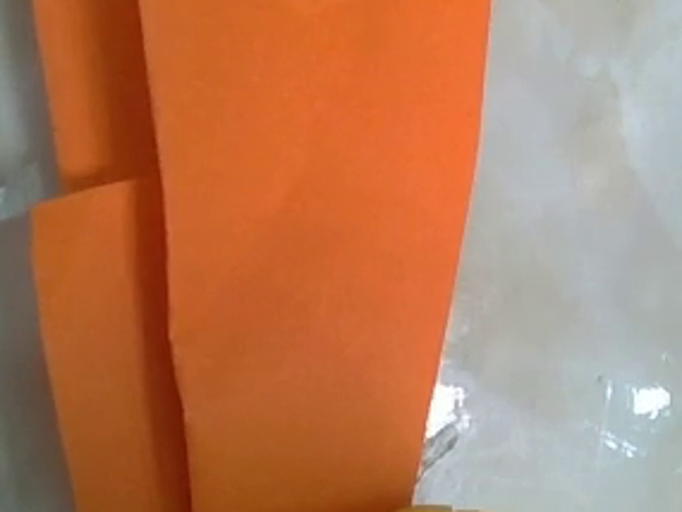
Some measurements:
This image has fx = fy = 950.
(1) Checking: how far is the surface at <417, 264> from my camera right now?
A. 13.3 centimetres B. 18.6 centimetres C. 6.8 centimetres D. 9.5 centimetres
Solution: D. 9.5 centimetres
(2) How far does the surface at <441, 84> lie from the point of view of this shot?
A. 6.6 centimetres B. 9.6 centimetres
Solution: B. 9.6 centimetres
(3) Checking: how far is the surface at <575, 199> from my camera right now?
A. 7.1 centimetres B. 16.9 centimetres C. 11.0 centimetres D. 26.0 centimetres
Solution: C. 11.0 centimetres
(4) If I'm looking through this camera, how far away is the surface at <336, 135>?
A. 9.0 centimetres B. 17.9 centimetres
Solution: A. 9.0 centimetres
